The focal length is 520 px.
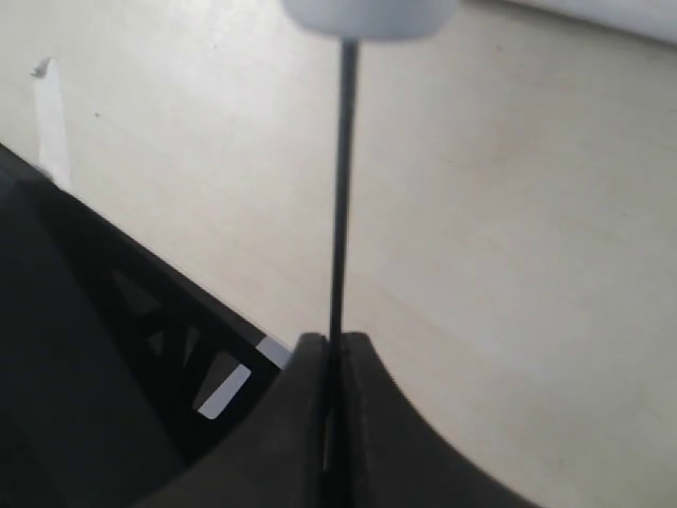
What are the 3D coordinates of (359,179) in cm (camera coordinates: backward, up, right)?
(-19.5, 2.0, 0.8)

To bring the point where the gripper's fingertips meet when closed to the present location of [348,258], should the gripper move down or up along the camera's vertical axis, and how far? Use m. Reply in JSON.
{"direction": "up", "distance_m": 0.022}

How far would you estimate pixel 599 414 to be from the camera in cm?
16.5

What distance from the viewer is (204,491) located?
0.060m

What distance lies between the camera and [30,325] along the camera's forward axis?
0.280 meters

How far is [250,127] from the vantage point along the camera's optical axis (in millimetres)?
214

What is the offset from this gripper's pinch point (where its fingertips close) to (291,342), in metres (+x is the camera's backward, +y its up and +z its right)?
(-0.090, -0.012, -0.018)

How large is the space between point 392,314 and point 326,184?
0.181 ft

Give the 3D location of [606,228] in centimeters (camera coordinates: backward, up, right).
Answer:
(-16.2, 0.1, 8.3)

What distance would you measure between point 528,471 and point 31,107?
27.7 centimetres

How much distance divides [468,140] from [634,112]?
4.9cm

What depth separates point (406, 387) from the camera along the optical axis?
191 mm

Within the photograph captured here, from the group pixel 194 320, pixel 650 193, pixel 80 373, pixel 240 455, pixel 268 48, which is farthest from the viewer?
pixel 194 320

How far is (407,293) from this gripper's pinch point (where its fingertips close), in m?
0.074

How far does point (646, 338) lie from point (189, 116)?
0.621 feet

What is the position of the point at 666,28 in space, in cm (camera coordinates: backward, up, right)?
(-14.7, 5.7, 9.2)

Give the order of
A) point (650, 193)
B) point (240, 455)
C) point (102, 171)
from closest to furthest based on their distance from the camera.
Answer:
point (240, 455)
point (650, 193)
point (102, 171)

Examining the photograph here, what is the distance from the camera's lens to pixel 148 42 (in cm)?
23.4

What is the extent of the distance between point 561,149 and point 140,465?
306mm

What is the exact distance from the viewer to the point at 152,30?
233mm

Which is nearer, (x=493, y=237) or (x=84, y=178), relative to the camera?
(x=493, y=237)

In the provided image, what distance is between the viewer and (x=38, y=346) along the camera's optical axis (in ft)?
0.934

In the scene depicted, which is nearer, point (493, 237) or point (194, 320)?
point (493, 237)

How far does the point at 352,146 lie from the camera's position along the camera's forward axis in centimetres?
19.5

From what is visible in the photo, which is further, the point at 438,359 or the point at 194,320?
the point at 194,320

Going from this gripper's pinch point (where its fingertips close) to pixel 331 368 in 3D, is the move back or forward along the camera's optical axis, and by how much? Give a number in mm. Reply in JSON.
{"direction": "back", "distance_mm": 20}

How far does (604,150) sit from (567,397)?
3.09 inches
